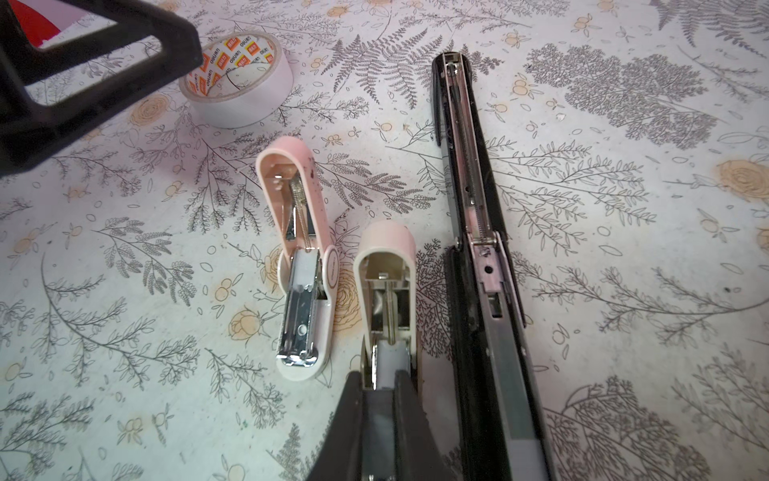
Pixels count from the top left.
(1) Find: distance between gripper tips and the pink stapler near (301,259). (Unit: millimeters) Roughly is fine. Format: JSON
Solution: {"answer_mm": 77}
(2) Find: distance between gripper tips and the black stapler near (470,216). (Unit: millimeters) Roughly is fine. Format: JSON
Solution: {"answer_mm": 90}
(3) Find: distance between gripper tips and the cream stapler near (385,266). (Unit: millimeters) Roughly is fine. Format: JSON
Solution: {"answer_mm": 40}
